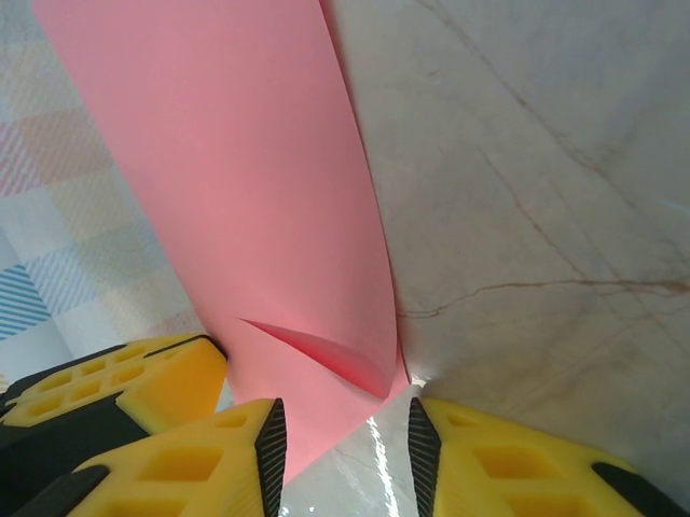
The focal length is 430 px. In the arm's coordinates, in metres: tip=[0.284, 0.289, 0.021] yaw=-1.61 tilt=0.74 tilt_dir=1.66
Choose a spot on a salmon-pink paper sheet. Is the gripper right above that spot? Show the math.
Salmon-pink paper sheet: pixel (217, 99)
Spot straight below the gripper: (377, 390)
Error right in the picture ≈ -0.046 m
Error up in the picture ≈ 0.060 m
Picture right, in the arm's axes = (cos(yaw), sin(yaw)) = (cos(-1.61), sin(-1.61)) = (-0.039, -0.999)
Picture up, in the arm's axes = (-sin(yaw), cos(yaw)) = (0.999, -0.039)
Move = error right × picture right + error up × picture up = -0.046 × (-0.039, -0.999) + 0.060 × (0.999, -0.039) = (0.062, 0.044) m
Target = tip + move = (0.284, 0.289) + (0.062, 0.044) = (0.346, 0.333) m
Length of the move = √(0.062² + 0.044²) = 0.076 m
Lined up (within 0.02 m)? 0.076 ≥ 0.02, so no
